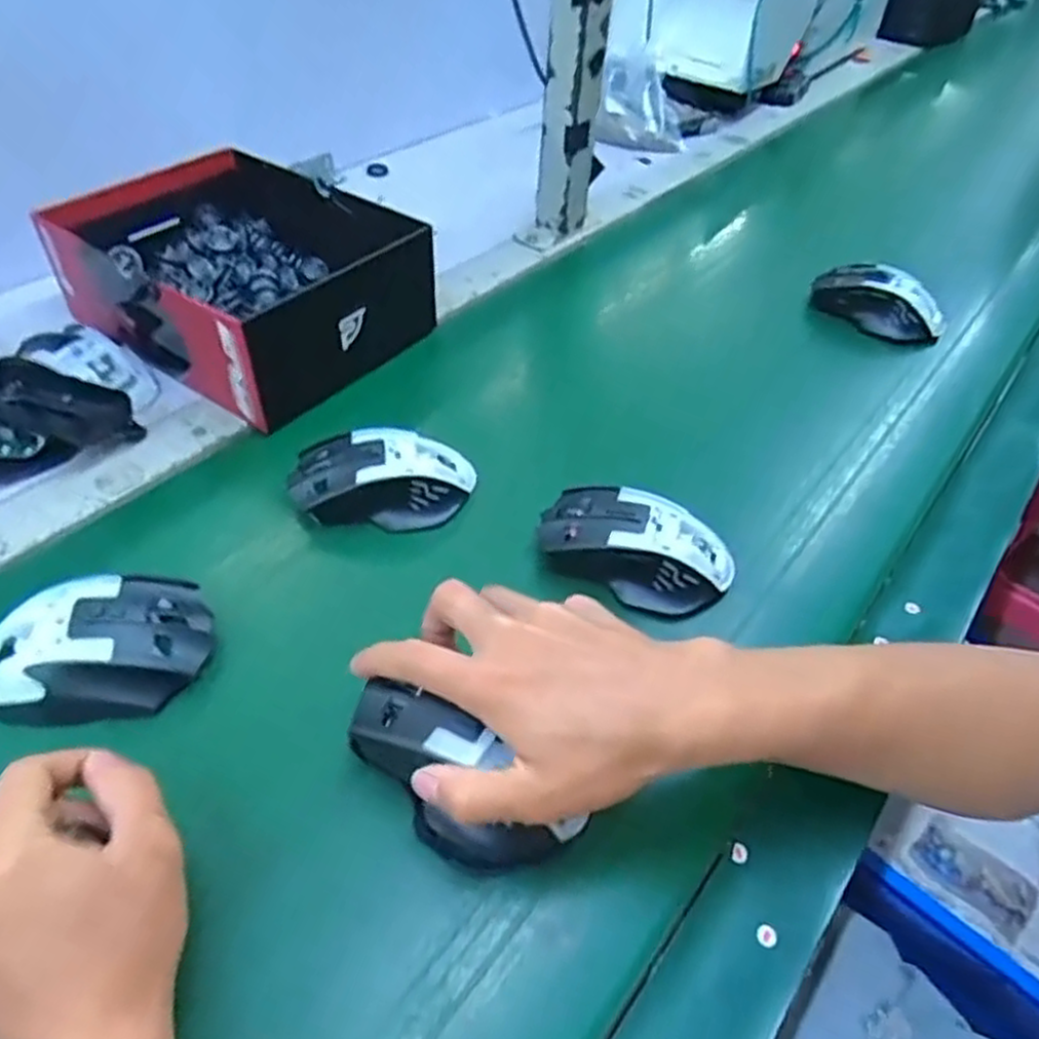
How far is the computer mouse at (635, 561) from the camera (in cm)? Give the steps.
Edge pixels: (551, 505), (725, 594)
True size: about 11.7 cm
Size in pixels = sqrt((725 - 551)^2 + (594 - 505)^2) = 195 px
Focal length: about 750 px
Depth = focal length * true size / size in pixels = 750 * 11.7 / 195 = 45.0 cm
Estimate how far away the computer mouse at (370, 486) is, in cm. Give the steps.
Edge pixels: (287, 480), (477, 480)
True size: about 12.2 cm
Size in pixels = 477 - 287 = 190 px
Depth = focal length * true size / size in pixels = 750 * 12.2 / 190 = 48.2 cm
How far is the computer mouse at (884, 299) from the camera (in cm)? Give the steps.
Edge pixels: (813, 281), (943, 329)
True size: about 12.4 cm
Size in pixels = sqrt((943 - 813)^2 + (329 - 281)^2) = 139 px
Depth = focal length * true size / size in pixels = 750 * 12.4 / 139 = 66.9 cm
